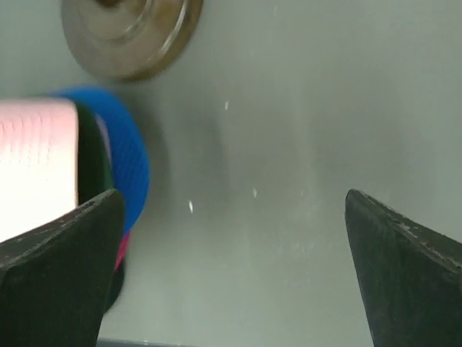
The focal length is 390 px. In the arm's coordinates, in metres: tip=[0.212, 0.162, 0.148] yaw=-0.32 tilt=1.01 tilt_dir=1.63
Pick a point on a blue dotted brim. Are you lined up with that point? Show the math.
Blue dotted brim: at (129, 161)
Spot straight below the gripper: (339, 182)
Gap right in the picture ≈ -0.120 m
Gap up in the picture ≈ 0.013 m
Picture right, in the arm's axes = (cos(yaw), sin(yaw)) = (cos(-0.32), sin(-0.32)) = (0.949, -0.315)
Picture up, in the arm's axes = (-sin(yaw), cos(yaw)) = (0.315, 0.949)
Move = gap right × picture right + gap up × picture up = -0.120 × (0.949, -0.315) + 0.013 × (0.315, 0.949) = (-0.110, 0.050) m
Goal = tip + move = (0.212, 0.162) + (-0.110, 0.050) = (0.102, 0.212) m
Length of the move = √((-0.110)² + 0.050²) = 0.121 m
Lined up (within 0.02 m)? 0.121 ≥ 0.02, so no
